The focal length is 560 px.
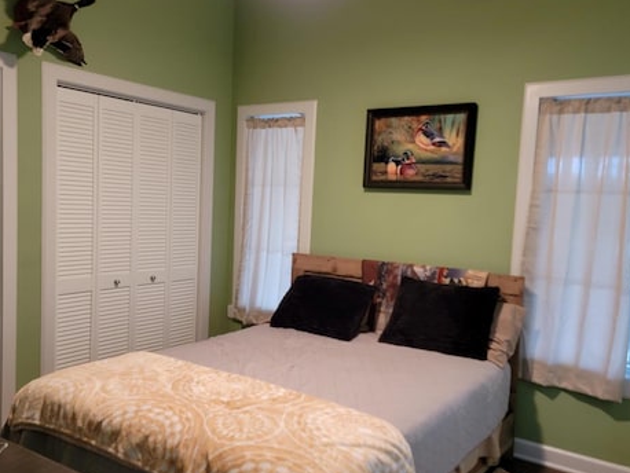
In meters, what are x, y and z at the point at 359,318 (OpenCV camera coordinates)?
(0.26, 0.48, 3.26)

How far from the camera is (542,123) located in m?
3.08

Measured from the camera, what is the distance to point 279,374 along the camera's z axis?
243 cm

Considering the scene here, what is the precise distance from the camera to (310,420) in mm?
1856

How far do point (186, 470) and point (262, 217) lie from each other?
2577mm

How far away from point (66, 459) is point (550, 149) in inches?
108

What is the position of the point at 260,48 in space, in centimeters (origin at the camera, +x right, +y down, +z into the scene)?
(-40, -137, 412)

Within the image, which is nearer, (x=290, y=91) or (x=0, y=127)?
(x=0, y=127)

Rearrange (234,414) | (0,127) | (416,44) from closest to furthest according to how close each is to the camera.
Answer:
(234,414) < (0,127) < (416,44)

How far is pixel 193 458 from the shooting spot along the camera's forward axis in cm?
169

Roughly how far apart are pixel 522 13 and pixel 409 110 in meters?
0.80

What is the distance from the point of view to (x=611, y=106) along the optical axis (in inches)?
114

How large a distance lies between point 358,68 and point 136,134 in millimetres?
1506

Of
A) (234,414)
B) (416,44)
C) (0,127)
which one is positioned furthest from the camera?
(416,44)

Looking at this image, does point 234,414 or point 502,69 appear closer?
point 234,414

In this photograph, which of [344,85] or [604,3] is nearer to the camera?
[604,3]

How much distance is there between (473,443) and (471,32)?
7.44 feet

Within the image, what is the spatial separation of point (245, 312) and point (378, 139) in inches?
63.8

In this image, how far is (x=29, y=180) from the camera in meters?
3.03

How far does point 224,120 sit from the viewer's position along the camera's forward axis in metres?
4.22

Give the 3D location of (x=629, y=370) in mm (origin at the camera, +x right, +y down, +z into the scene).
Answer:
(1611, 689, 2883)

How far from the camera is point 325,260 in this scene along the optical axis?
12.2ft

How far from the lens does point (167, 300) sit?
3.92m
